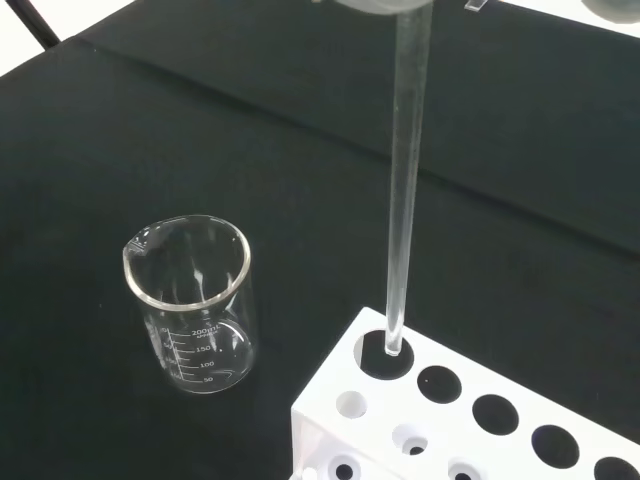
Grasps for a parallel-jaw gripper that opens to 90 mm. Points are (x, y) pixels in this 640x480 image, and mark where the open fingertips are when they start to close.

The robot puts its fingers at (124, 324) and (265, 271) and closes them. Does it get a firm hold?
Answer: Yes

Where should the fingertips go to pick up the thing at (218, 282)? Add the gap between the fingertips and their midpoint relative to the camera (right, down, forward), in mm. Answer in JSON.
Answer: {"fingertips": [[116, 310], [269, 274]], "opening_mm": 90, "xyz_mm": [-75, 30, 361]}

